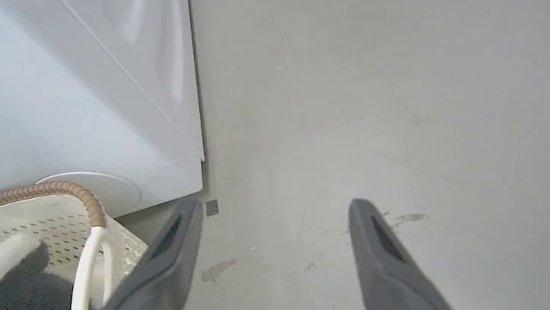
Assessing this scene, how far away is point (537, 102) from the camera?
40.5cm

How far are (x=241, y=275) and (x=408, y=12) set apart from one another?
408 mm

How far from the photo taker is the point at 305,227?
40.6cm

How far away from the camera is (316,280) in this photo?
372 mm

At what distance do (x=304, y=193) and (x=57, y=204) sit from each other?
25.6 centimetres

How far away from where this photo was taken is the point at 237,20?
2.015 feet

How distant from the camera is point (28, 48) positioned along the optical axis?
0.24 meters

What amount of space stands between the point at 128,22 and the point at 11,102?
15.2cm

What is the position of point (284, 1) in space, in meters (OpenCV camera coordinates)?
(0.013, -0.239, 0.601)

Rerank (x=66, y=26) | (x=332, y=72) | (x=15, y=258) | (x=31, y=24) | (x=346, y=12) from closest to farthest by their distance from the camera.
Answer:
1. (x=31, y=24)
2. (x=66, y=26)
3. (x=15, y=258)
4. (x=332, y=72)
5. (x=346, y=12)

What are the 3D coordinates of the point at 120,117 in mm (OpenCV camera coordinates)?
(-128, -31, 305)

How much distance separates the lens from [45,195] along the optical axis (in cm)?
33.6

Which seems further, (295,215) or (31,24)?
(295,215)

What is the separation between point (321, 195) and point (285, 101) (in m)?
0.15

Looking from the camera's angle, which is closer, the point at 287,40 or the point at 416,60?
the point at 416,60

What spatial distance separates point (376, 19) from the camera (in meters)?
0.53

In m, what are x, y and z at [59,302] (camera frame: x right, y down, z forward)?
(-0.205, 0.139, 0.331)

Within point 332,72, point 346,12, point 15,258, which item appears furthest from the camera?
point 346,12

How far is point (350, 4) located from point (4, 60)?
452 millimetres

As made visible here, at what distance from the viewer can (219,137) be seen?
0.51m

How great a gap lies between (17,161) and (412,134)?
1.317 ft

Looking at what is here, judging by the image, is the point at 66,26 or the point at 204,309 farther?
the point at 204,309

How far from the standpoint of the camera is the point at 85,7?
11.81 inches
